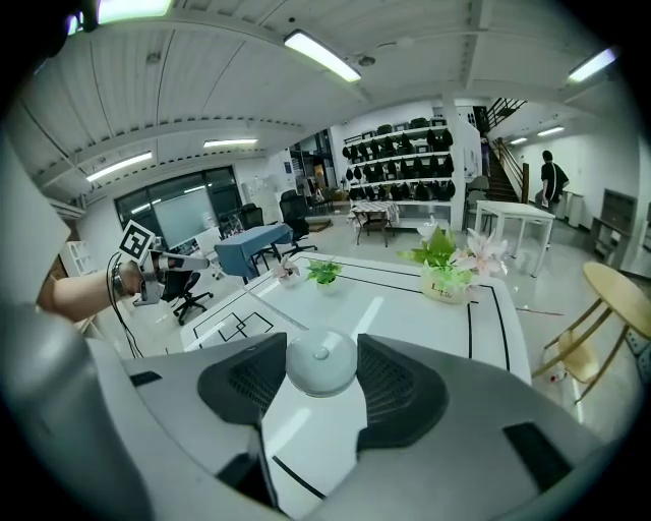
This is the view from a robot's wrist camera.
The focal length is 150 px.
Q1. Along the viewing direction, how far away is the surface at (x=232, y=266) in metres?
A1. Roughly 1.67 metres.

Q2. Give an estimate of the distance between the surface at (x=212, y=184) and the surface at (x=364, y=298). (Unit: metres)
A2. Roughly 5.47 metres.

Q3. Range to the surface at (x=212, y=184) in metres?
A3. Roughly 3.84 metres.

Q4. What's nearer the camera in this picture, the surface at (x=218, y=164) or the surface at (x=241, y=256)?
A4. The surface at (x=241, y=256).

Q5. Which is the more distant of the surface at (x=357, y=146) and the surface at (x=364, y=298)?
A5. The surface at (x=357, y=146).

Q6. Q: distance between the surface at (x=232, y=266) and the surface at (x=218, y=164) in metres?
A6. Roughly 4.07 metres.

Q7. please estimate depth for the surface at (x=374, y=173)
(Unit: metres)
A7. Roughly 2.64 metres.

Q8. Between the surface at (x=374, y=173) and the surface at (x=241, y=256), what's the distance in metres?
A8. Roughly 2.70 metres.

